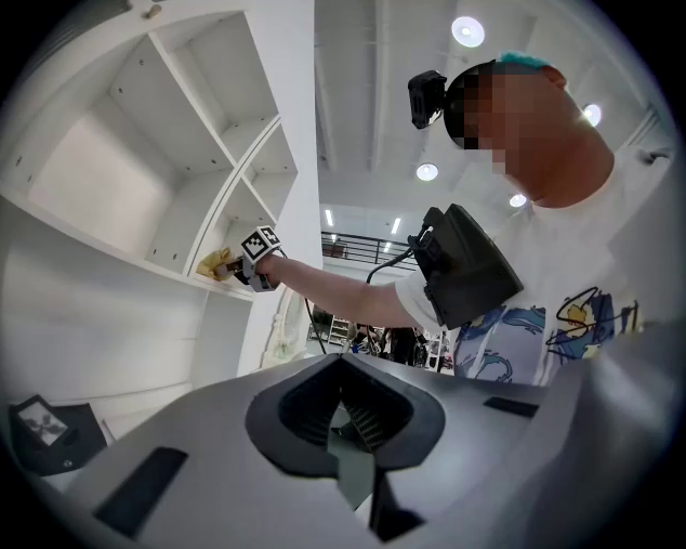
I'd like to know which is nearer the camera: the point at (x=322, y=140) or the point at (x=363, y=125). The point at (x=363, y=125).
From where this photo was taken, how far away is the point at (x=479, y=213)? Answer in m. Approx. 4.25 meters.
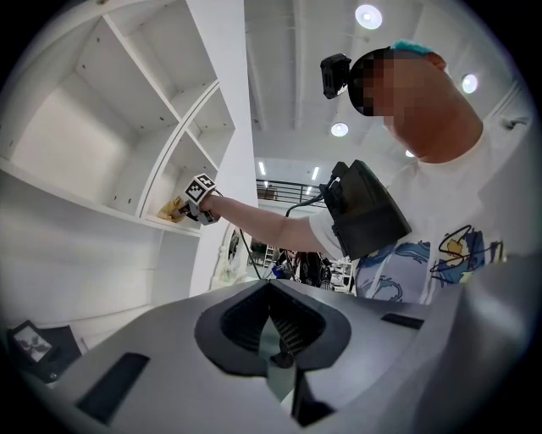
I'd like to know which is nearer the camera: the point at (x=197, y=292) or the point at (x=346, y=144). The point at (x=197, y=292).
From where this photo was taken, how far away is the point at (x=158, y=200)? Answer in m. Approx. 0.50 meters.
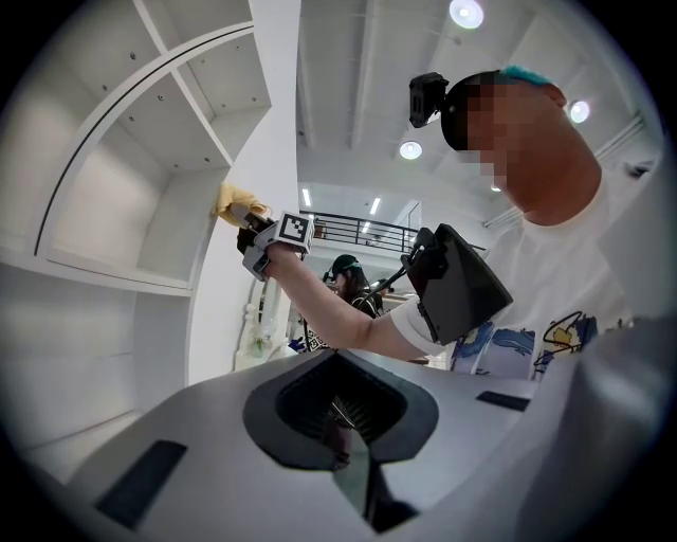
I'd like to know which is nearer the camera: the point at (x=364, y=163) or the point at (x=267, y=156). The point at (x=267, y=156).
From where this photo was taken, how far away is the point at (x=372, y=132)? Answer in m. Approx. 3.33 meters.
